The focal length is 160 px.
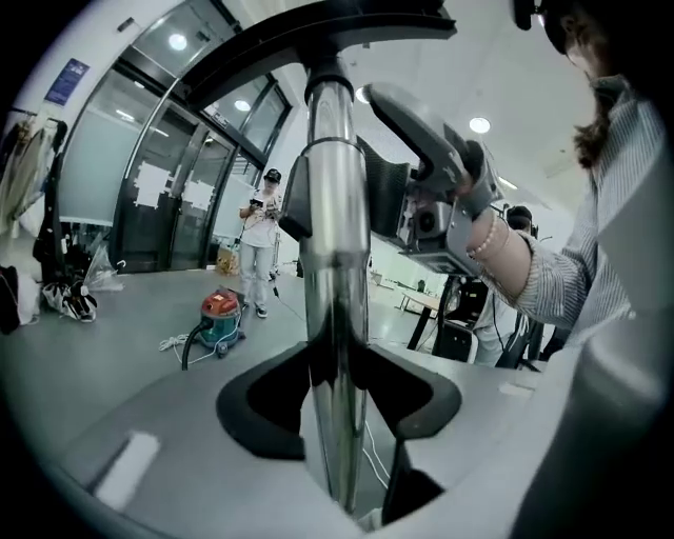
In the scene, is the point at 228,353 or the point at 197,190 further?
the point at 197,190

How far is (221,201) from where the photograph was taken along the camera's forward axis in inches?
103.98

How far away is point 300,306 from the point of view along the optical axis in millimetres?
2540

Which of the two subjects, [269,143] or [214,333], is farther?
[269,143]

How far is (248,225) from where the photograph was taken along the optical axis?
1610 millimetres

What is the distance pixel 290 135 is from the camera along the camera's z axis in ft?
10.880

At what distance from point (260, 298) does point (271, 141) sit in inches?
152.13

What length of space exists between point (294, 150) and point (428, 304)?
4743mm

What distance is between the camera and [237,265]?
2.965 metres

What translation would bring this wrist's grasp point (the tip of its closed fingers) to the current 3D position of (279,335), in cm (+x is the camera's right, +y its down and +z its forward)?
(-60.9, 66.8, 144.1)

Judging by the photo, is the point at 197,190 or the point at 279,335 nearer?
the point at 279,335

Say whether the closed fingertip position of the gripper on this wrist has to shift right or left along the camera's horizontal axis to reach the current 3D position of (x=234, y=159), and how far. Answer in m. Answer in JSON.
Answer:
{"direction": "left", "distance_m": 2.020}

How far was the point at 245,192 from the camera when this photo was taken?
3.172 meters

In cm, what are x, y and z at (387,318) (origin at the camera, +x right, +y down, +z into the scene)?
(106.6, 108.6, 318.6)

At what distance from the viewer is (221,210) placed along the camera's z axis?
2.717 metres

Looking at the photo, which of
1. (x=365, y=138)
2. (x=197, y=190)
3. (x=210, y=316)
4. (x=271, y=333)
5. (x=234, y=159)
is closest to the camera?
(x=210, y=316)

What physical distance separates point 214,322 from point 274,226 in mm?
1168

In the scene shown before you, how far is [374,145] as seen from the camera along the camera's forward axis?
12.980 feet

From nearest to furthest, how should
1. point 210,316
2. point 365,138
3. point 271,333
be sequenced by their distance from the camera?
point 210,316, point 271,333, point 365,138

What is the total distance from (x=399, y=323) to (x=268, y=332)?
2.559 m

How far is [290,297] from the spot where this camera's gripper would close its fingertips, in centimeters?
289.0

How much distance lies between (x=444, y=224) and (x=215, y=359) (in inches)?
57.54

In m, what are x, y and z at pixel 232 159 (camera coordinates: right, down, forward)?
(-2.030, -2.103, 2.414)

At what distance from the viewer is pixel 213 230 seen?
2.589 meters

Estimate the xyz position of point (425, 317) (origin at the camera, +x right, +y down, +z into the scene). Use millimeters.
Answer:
(1035, 583, 1656)

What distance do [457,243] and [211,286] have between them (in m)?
2.794

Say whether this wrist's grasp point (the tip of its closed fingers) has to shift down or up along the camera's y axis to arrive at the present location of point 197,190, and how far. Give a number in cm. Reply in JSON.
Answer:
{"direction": "up", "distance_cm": 136.6}
